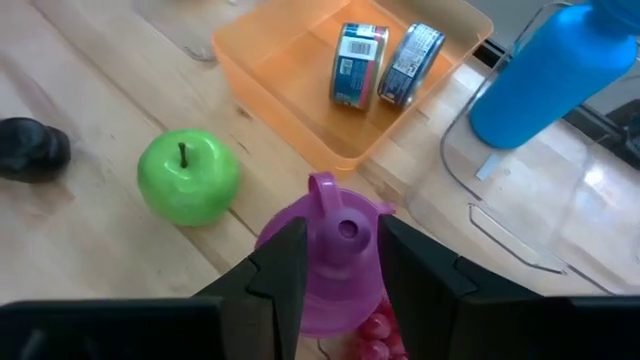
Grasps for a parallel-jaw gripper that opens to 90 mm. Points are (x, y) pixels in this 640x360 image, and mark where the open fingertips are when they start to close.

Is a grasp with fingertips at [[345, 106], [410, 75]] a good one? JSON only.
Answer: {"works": false, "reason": "slips"}

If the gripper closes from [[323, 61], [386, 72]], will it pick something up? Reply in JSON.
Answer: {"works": true}

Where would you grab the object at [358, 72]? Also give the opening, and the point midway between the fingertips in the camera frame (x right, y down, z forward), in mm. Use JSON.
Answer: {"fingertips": [[322, 58], [388, 70]], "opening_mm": 67, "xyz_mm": [37, -112, 323]}

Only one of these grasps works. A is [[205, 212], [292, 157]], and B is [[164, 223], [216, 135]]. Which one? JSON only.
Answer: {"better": "B", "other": "finger_hits_object"}

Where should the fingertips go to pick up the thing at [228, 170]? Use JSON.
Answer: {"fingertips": [[132, 184], [244, 159]]}

